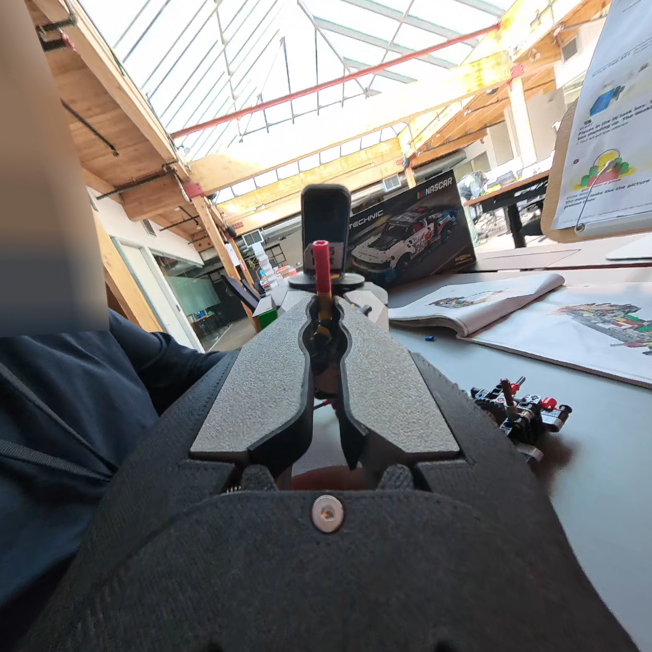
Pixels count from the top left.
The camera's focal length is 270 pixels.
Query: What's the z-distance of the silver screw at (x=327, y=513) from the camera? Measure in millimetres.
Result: 52
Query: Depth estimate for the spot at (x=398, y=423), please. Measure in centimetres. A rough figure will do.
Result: 7
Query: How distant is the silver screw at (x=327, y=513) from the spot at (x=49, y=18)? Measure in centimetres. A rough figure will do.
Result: 351
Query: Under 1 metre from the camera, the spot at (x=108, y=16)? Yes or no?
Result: no
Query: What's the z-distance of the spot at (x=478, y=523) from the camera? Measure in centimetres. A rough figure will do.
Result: 5
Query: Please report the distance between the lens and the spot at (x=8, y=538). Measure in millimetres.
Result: 175
